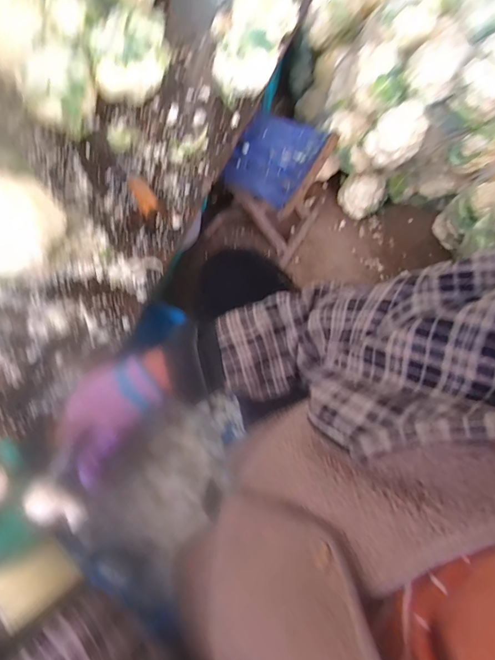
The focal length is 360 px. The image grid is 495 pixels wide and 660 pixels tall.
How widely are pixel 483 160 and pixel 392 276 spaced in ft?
1.232

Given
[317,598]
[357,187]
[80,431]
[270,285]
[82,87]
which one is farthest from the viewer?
[357,187]

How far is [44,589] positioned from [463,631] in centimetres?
34.0

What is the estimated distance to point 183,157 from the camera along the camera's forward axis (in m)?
0.768

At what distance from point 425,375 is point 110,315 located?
0.510 meters

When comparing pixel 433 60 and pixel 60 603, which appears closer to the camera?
pixel 60 603

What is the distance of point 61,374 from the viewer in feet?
1.836

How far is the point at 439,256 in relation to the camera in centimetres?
122.4

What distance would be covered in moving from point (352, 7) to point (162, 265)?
1.234m

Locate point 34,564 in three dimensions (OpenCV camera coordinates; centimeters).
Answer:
(-20.5, 22.4, 35.1)

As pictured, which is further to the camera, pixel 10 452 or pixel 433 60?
pixel 433 60

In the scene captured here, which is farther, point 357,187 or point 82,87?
point 357,187

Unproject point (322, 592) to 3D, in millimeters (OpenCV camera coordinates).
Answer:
(45, 160, 228)

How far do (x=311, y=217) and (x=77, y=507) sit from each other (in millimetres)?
1020

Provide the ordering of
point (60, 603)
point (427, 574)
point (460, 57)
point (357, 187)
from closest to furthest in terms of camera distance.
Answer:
1. point (427, 574)
2. point (60, 603)
3. point (460, 57)
4. point (357, 187)

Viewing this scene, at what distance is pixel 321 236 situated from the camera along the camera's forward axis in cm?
116.9

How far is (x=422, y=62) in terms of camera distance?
0.893 m

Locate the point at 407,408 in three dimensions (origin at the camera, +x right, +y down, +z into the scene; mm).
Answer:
(94, 46, 219)

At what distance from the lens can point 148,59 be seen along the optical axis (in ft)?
2.480

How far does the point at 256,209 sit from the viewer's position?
3.294 feet

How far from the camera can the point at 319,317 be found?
38.3 cm

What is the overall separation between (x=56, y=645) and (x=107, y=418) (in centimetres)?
19.3

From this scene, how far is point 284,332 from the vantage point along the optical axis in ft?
1.442
